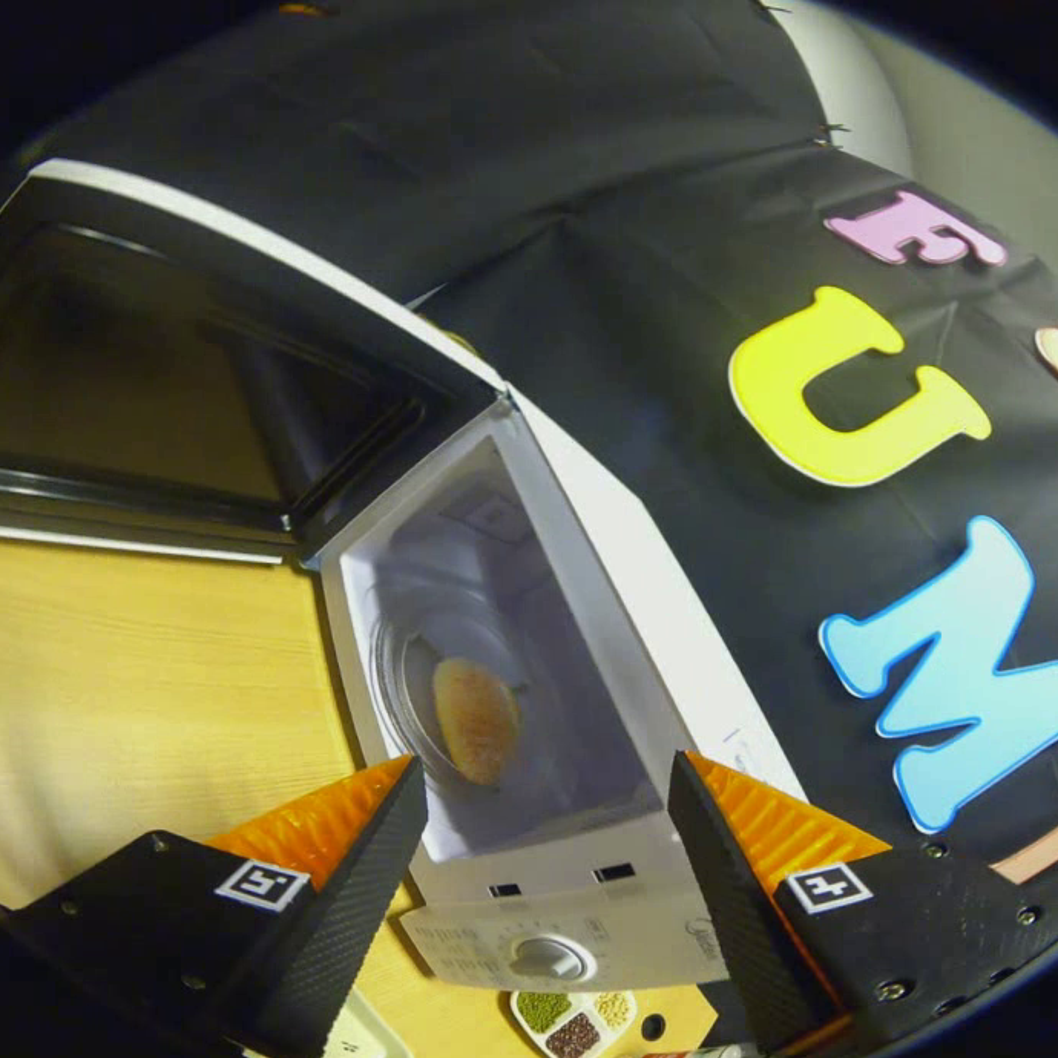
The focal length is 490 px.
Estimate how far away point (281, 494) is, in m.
0.305
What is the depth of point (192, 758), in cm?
20.4
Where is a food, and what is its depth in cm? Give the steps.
Location: (477, 719)
Endpoints: (437, 721), (519, 721)
Apparent span = 519 - 437 = 82 px
Real span ≈ 6.0 cm
Distance = focal length * real span / apparent span = 490 * 6.0 / 82 = 35.9 cm
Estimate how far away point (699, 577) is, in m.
0.570
